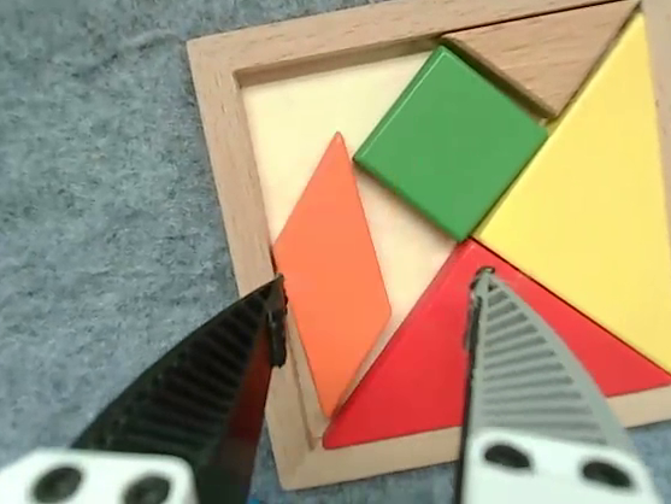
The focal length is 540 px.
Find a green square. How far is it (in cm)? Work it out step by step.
Pixel: (449, 147)
Endpoints: (408, 201), (495, 87)
Size in the image = sqrt((495 - 408)^2 + (201 - 87)^2) = 143 px
Real size: about 3.5 cm
Depth = focal length * real size / size in the image = 540 * 3.5 / 143 = 13.2 cm
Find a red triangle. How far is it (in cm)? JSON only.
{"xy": [411, 390], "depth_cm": 14.4}
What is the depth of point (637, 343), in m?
0.143
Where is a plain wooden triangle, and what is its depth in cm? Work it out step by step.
Pixel: (546, 54)
Endpoints: (540, 16), (558, 113)
Size in the image = sqrt((558 - 540)^2 + (113 - 16)^2) = 99 px
Real size: about 2.4 cm
Depth = focal length * real size / size in the image = 540 * 2.4 / 99 = 13.1 cm
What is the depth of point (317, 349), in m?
0.143
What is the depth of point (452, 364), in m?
0.144
